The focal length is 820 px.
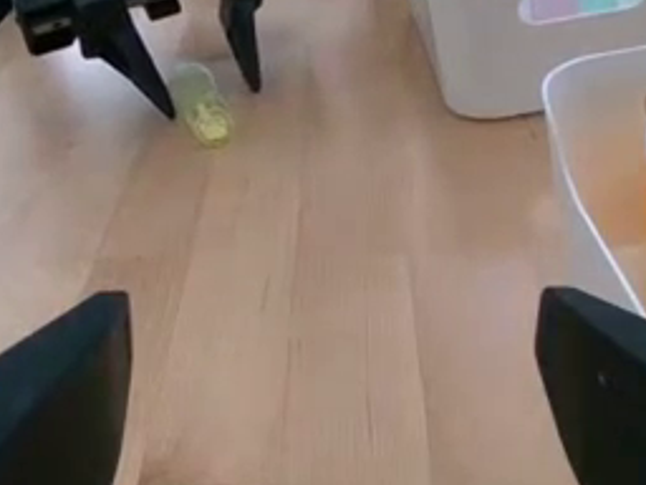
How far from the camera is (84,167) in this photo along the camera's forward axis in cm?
45.1

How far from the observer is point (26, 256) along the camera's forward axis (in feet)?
1.28

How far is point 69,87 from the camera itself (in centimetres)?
55.0

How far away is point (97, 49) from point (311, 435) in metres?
0.30

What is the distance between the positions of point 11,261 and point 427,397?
21.7 centimetres

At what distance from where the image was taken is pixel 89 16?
18.02 inches

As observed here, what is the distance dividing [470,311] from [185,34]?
36.6cm

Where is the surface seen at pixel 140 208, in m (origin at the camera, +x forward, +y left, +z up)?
(0.406, 0.092, 0.017)

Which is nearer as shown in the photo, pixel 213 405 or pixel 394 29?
pixel 213 405

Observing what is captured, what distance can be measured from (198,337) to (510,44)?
0.19m

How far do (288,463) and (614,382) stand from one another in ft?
0.63

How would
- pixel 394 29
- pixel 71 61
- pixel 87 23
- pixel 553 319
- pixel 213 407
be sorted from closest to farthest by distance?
pixel 553 319, pixel 213 407, pixel 87 23, pixel 394 29, pixel 71 61

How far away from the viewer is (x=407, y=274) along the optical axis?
0.34m

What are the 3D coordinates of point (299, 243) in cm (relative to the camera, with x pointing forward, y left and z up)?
(36.2, 1.1, 0.0)

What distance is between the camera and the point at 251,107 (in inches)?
18.80

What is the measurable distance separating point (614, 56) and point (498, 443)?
13.1cm

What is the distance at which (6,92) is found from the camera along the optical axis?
1.840 feet

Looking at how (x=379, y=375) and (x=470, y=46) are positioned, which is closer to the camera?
(x=379, y=375)

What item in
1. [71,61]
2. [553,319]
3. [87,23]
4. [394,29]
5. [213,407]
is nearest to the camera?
[553,319]

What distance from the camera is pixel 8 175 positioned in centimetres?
46.0

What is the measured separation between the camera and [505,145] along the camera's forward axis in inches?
15.75

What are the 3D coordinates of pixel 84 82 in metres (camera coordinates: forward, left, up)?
(0.554, 0.166, 0.111)

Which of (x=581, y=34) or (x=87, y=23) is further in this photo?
(x=87, y=23)
